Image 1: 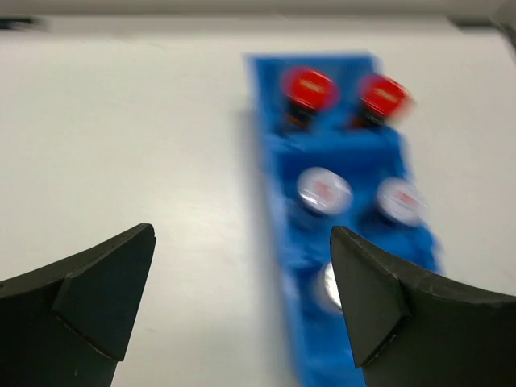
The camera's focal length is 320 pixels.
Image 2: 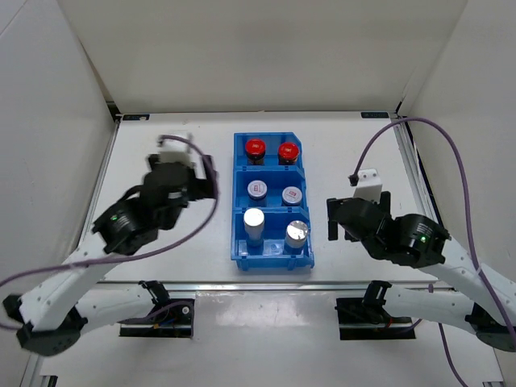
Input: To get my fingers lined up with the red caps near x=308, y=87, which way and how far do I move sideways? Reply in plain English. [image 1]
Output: About 3 in to the right, I think.
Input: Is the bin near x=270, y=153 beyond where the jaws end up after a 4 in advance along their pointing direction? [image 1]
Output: Yes.
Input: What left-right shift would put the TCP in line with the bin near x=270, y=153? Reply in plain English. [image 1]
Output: Just about 1 in to the right.
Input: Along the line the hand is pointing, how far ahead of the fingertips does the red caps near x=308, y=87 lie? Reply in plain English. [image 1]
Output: 12 in from the fingertips.
